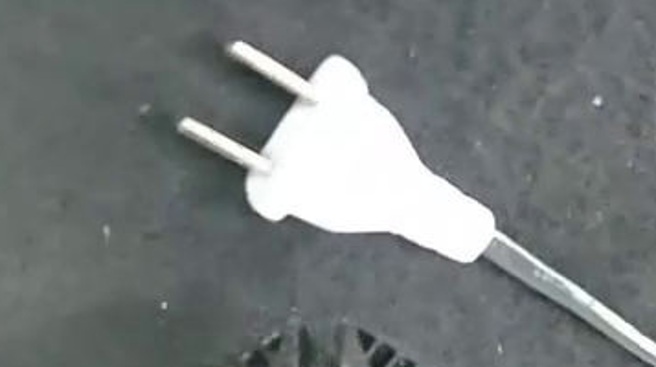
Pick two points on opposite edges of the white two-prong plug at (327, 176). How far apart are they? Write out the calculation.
Real size ≈ 2.3 cm
Edge pixels: (284, 217), (392, 115)
Apparent size = √((392 - 284)² + (217 - 115)²) = 149 px
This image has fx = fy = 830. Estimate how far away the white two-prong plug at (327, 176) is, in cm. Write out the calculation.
Depth = focal length · real size / apparent size = 830 · 2.3 / 149 = 12.8 cm
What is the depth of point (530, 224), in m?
0.150
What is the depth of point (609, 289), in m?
0.163
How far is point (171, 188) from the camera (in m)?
0.126
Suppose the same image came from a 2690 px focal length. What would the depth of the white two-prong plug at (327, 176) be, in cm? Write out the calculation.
Depth = focal length · real size / apparent size = 2690 · 2.3 / 149 = 41.5 cm
